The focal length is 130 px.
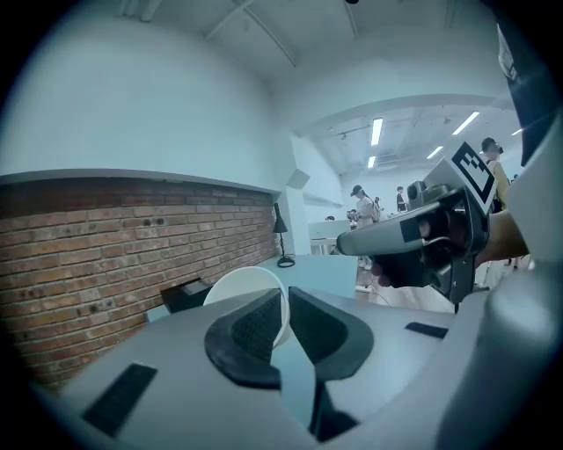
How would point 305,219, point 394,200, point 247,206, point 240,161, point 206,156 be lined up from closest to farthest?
1. point 206,156
2. point 240,161
3. point 247,206
4. point 305,219
5. point 394,200

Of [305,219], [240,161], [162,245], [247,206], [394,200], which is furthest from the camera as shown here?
[394,200]

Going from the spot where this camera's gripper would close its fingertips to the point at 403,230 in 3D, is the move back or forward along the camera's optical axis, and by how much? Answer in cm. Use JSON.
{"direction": "back", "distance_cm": 2.1}

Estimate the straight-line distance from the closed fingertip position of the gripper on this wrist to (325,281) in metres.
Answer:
0.693

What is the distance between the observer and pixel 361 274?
83.40 inches

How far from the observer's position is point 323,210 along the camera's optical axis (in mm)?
3411

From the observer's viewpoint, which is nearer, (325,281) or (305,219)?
(325,281)

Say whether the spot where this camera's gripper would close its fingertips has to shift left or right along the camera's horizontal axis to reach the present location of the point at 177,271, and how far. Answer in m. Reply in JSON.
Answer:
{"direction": "left", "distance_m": 0.615}

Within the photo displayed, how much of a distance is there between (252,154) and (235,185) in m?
0.354

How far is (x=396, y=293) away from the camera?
133.6cm

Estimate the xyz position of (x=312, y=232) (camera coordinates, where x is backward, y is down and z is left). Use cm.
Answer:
(-204.5, 16.3, -46.9)

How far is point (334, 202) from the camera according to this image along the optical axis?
3852 mm

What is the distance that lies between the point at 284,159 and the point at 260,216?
0.673 m

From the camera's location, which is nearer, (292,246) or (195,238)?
(195,238)

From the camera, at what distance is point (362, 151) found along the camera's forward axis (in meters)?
3.696

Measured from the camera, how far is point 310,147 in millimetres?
2709

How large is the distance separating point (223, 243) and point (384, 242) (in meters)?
0.987

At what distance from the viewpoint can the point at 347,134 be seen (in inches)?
110.83

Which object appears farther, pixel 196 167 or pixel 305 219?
pixel 305 219

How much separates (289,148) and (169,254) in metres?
1.415

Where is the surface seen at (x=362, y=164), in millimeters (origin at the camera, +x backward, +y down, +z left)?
(-4690, -2335, -3253)

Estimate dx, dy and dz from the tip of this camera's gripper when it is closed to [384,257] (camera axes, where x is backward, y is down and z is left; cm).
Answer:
(-1.2, -1.4, -10.3)

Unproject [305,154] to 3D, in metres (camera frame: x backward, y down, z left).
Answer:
(-1.617, -0.890, -0.300)

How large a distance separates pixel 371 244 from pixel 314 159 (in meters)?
3.090

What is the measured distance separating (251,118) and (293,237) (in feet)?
4.300

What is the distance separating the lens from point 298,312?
91mm

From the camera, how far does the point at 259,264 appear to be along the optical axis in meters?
1.172
